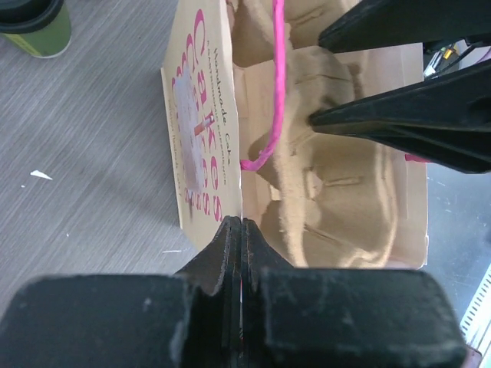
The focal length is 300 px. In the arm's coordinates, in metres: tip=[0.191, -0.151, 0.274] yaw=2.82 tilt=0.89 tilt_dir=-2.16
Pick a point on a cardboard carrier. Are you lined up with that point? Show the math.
Cardboard carrier: pixel (334, 201)
Going straight down, the gripper lands at: (211, 208)
Gap right in the image ≈ 0.071 m
Gap up in the image ≈ 0.008 m
Image right, in the arm's axes = (cos(yaw), sin(yaw)) = (cos(2.82), sin(2.82)) = (-0.949, 0.316)
Image up, in the arm's axes = (-sin(yaw), cos(yaw)) = (-0.316, -0.949)
Move = gap right * image right + gap up * image up = 0.071 * (-0.949, 0.316) + 0.008 * (-0.316, -0.949) = (-0.070, 0.015) m
Target = tip + move = (0.191, -0.151) + (-0.070, 0.015) = (0.121, -0.136) m
Length of the move = sqrt((-0.070)^2 + 0.015^2) = 0.072 m
Lined up (within 0.02 m)? 0.072 >= 0.02, so no
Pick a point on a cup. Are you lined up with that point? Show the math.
Cup: pixel (36, 24)
Going straight down, the gripper lands at: (211, 208)
Gap right in the image ≈ -0.127 m
Gap up in the image ≈ 0.147 m
Image right, in the arm's axes = (cos(yaw), sin(yaw)) = (cos(2.82), sin(2.82)) = (-0.949, 0.316)
Image up, in the arm's axes = (-sin(yaw), cos(yaw)) = (-0.316, -0.949)
Move = gap right * image right + gap up * image up = -0.127 * (-0.949, 0.316) + 0.147 * (-0.316, -0.949) = (0.074, -0.180) m
Target = tip + move = (0.191, -0.151) + (0.074, -0.180) = (0.265, -0.331) m
Length of the move = sqrt(0.074^2 + (-0.180)^2) = 0.195 m
Lined up (within 0.02 m)? 0.195 >= 0.02, so no
